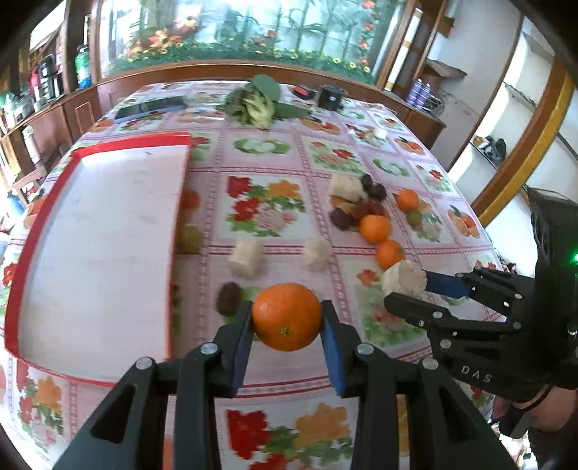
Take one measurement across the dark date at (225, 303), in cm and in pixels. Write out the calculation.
Actual size ≈ 2.7 cm
Edge pixels: (220, 315), (236, 283)
Size in pixels = sqrt((236 - 220)^2 + (315 - 283)^2) = 36 px
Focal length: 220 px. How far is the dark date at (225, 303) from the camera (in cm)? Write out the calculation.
Distance = focal length * actual size / size in pixels = 220 * 2.7 / 36 = 16.5 cm
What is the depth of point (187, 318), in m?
0.16
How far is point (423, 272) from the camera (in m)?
0.16
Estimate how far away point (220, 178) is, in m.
0.25
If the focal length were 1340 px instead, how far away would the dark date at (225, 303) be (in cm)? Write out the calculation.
Distance = focal length * actual size / size in pixels = 1340 * 2.7 / 36 = 100.5 cm
